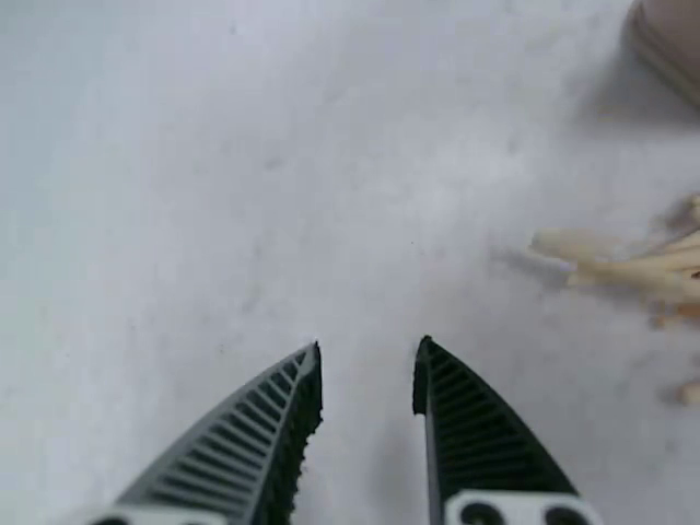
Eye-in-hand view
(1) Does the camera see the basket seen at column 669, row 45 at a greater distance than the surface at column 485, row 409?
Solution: Yes
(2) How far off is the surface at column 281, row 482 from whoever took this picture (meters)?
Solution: 0.091 m
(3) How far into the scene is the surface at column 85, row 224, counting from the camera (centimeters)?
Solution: 23.3 cm
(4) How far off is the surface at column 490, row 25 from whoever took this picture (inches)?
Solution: 7.3 in
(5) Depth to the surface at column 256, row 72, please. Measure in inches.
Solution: 8.8 in
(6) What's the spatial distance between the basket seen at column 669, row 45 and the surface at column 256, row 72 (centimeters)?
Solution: 16.0 cm
